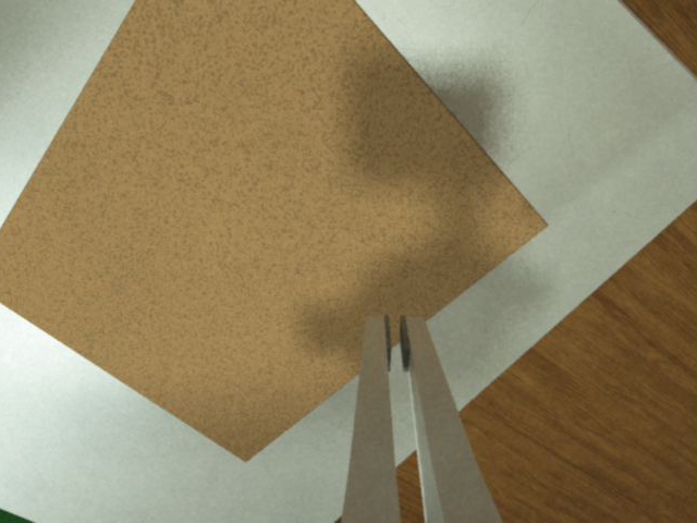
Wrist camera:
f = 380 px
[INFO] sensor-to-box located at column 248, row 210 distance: 16.0 cm
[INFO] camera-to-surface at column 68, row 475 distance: 34.0 cm
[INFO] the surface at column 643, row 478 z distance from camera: 124.5 cm
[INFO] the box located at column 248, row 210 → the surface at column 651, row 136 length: 20.9 cm
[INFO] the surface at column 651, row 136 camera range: 19.1 cm
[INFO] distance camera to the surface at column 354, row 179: 15.0 cm
